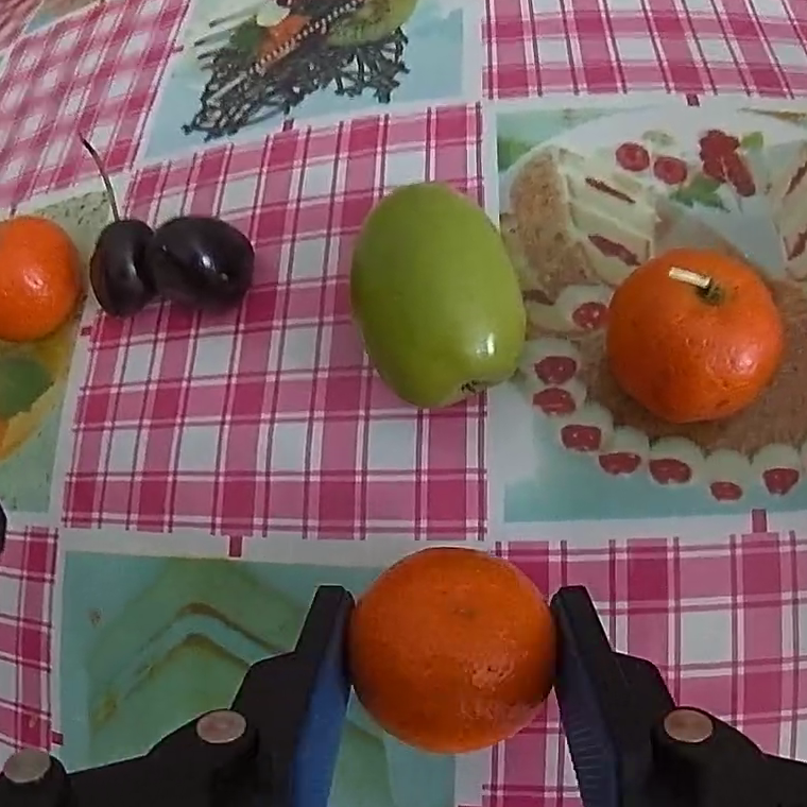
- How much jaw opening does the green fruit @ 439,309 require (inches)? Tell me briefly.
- The width across the green fruit @ 439,309 works out to 1.3 inches.
